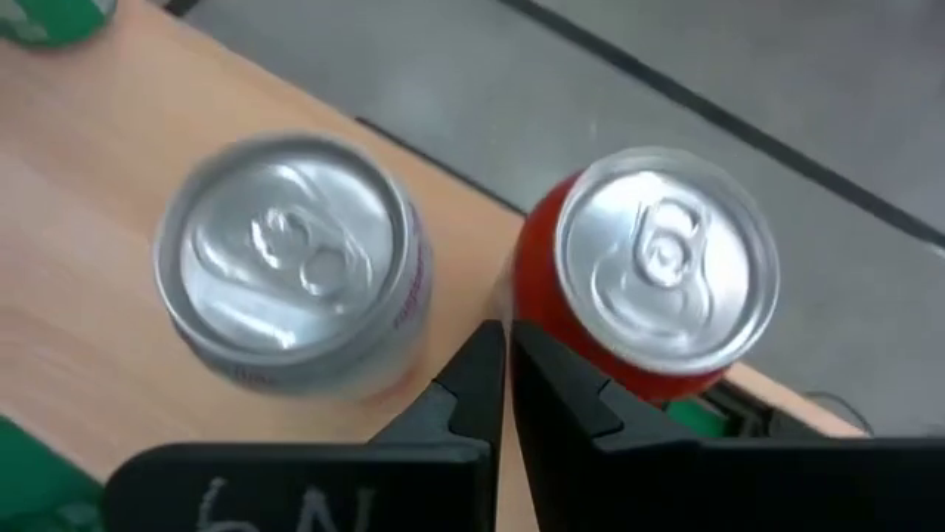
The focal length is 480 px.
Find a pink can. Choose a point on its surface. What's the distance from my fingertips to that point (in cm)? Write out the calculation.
Where the fingertips would meet: at (517, 344), depth ≈ 10.9 cm
Pink can: at (288, 274), depth ≈ 10.2 cm
Forward = object depth - fingertip depth = 10.2 - 10.9 = -0.7 cm
Right of the fingertips ≈ -4.9 cm
Down from the fingertips ≈ -1.6 cm
Straight-line distance = sqrt(forward^2 + right^2 + down^2) = sqrt((-0.7)^2 + (-4.9)^2 + (-1.6)^2) = 5.2 cm
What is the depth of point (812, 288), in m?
1.33
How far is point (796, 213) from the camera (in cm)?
140.1
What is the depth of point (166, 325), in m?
0.21
